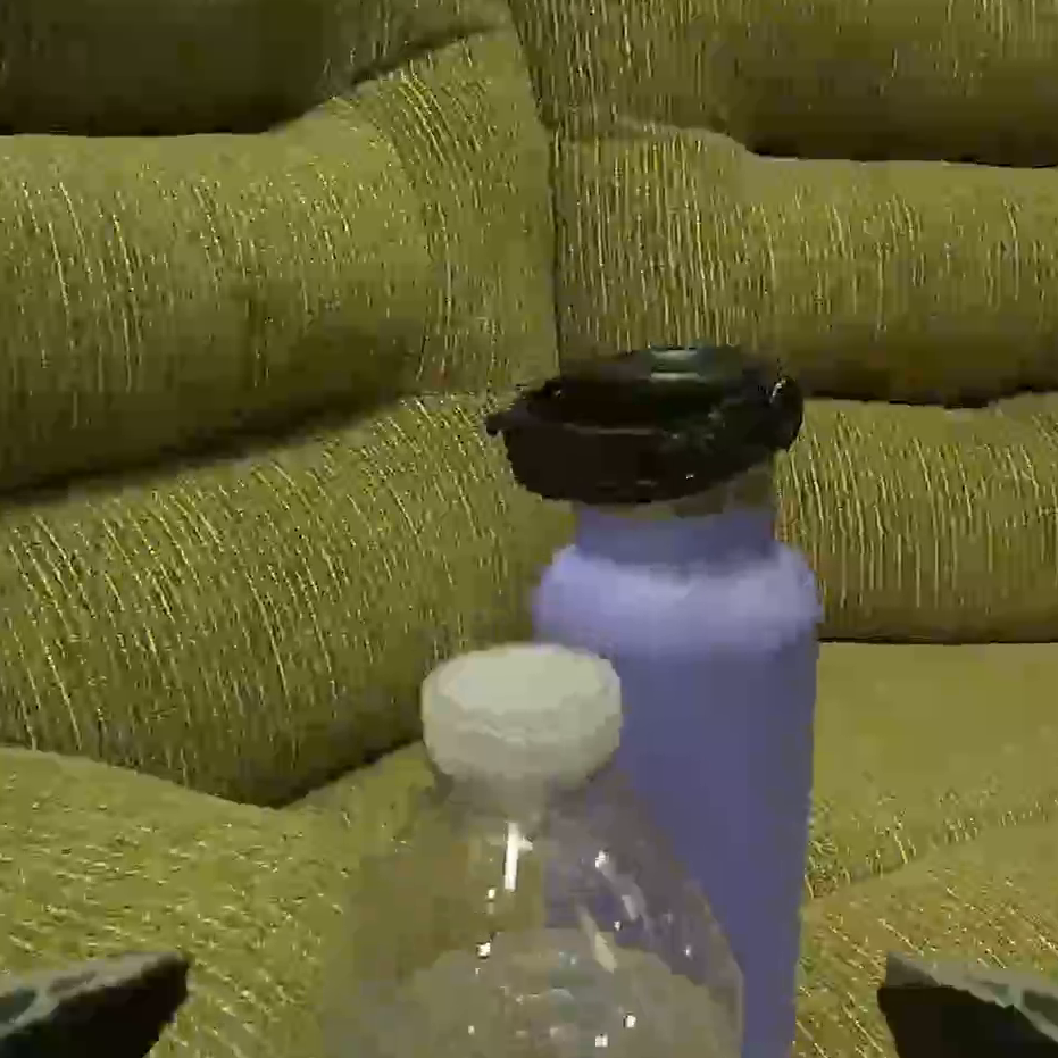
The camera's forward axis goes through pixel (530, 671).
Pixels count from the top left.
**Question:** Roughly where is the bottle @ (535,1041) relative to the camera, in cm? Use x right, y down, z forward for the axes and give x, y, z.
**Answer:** [0.0, 5.0, 14.8]

